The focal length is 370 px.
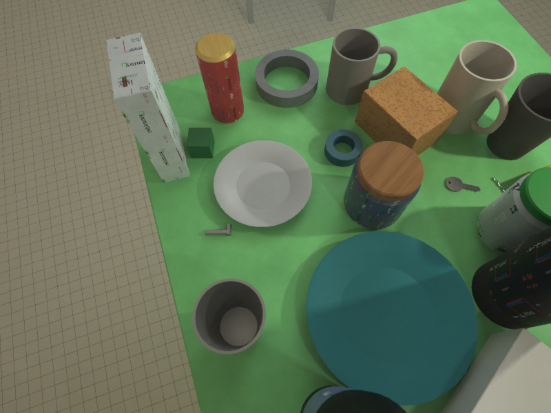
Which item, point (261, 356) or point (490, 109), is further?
point (490, 109)

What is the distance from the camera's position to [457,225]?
1.676 ft

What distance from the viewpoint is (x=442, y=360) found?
427 mm

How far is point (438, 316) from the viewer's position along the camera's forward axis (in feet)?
1.49

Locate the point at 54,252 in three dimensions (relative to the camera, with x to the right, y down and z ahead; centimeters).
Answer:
(-77.6, 16.3, 128.6)

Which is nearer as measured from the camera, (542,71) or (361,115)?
(361,115)

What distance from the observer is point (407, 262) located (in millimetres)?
480

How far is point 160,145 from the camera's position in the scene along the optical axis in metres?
0.47

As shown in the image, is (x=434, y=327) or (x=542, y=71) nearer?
(x=434, y=327)

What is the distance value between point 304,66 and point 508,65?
0.30m

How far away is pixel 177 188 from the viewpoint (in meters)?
0.54

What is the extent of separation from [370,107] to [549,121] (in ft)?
0.72

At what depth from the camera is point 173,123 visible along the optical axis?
0.51 m

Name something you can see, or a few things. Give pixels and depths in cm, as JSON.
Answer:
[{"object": "cup", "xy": [229, 316], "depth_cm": 46.0}, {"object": "hex key", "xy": [220, 232], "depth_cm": 50.4}, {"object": "box", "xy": [146, 105], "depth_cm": 40.1}]

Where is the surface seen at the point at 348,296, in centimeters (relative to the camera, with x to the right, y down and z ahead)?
(9.4, 11.5, 46.8)

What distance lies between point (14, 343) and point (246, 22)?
1.60 metres

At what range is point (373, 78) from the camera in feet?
1.96

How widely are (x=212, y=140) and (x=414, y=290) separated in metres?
0.36
